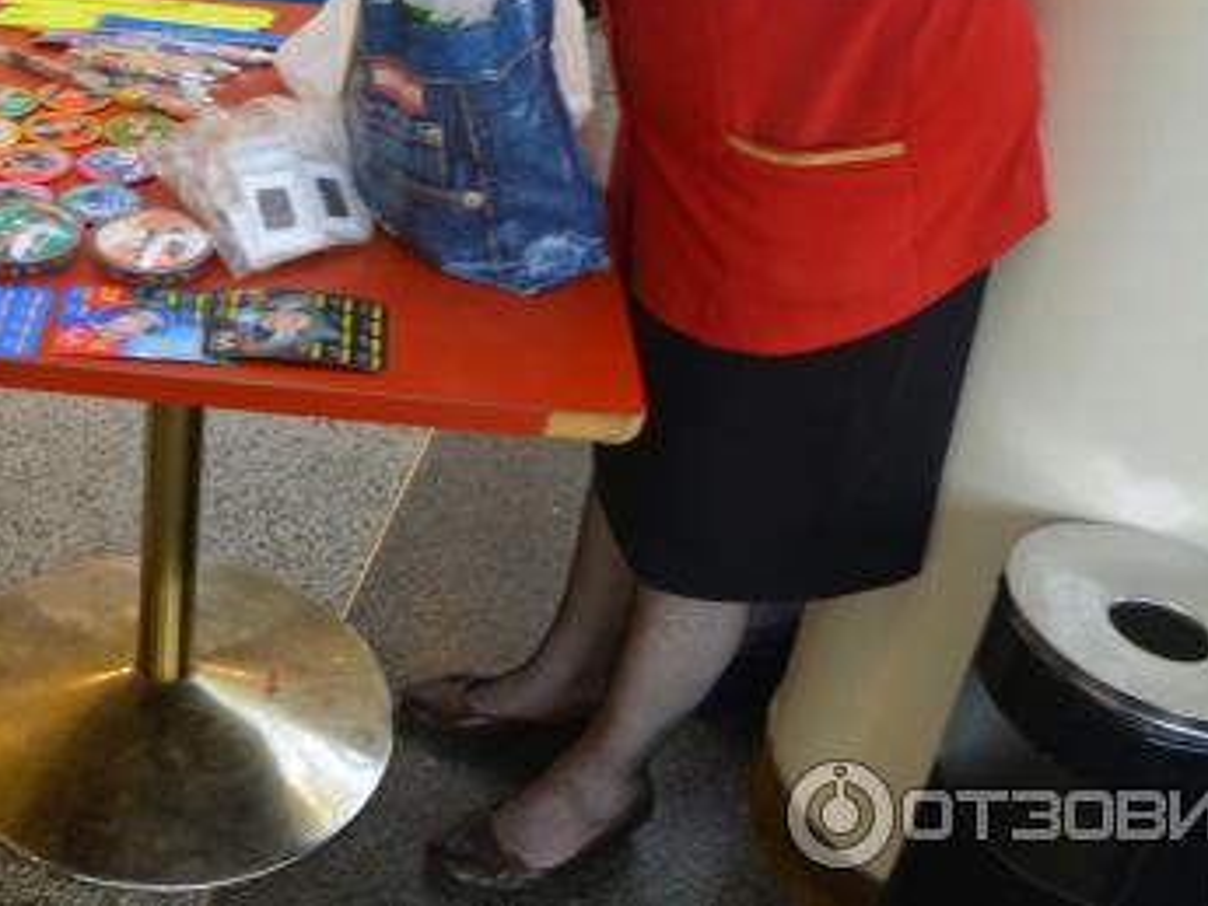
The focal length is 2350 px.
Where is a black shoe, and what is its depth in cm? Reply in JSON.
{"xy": [505, 865], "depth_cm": 215.0}
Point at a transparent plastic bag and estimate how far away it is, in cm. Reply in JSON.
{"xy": [267, 183], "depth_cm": 183.3}
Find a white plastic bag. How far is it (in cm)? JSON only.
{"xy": [341, 12], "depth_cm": 198.2}
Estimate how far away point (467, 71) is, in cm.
169.3
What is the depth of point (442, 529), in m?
2.639
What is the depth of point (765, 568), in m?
1.940
